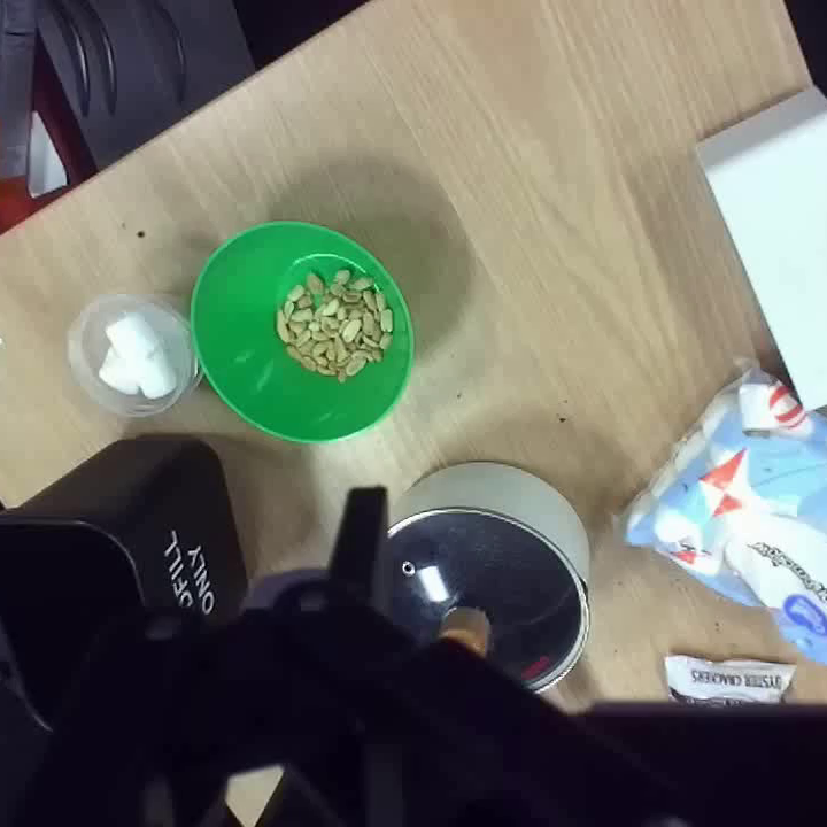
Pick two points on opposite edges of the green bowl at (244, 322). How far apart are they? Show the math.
Physical span ≈ 15.5 cm
Edges: (266, 223), (338, 440)
Span in the image = √((338 - 266)² + (440 - 223)²) = 229 px
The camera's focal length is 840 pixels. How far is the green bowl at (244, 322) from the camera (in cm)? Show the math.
Distance = focal length · physical span / span in the image = 840 · 15.5 / 229 = 56.9 cm
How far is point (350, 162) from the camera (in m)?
0.580
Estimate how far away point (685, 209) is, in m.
0.557
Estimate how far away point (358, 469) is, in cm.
68.1
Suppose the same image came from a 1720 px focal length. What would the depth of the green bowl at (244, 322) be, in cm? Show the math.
Distance = focal length · physical span / span in the image = 1720 · 15.5 / 229 = 116.4 cm
